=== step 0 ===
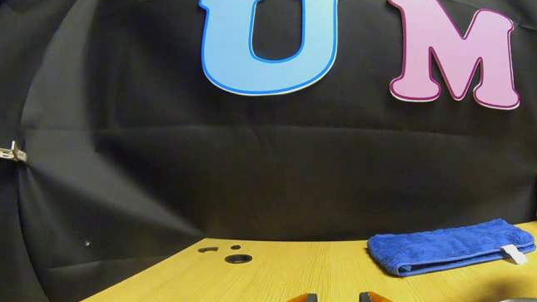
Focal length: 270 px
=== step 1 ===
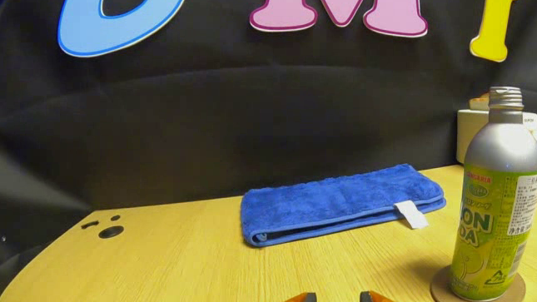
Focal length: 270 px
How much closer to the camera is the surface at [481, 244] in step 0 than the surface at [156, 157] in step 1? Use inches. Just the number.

6.5

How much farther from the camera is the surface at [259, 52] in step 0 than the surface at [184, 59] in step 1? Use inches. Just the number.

3.7

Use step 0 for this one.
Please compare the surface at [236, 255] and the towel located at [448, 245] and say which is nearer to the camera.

towel located at [448, 245]

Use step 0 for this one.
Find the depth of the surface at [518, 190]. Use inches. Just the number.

18.5

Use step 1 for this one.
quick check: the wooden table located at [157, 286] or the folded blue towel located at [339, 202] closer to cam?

wooden table

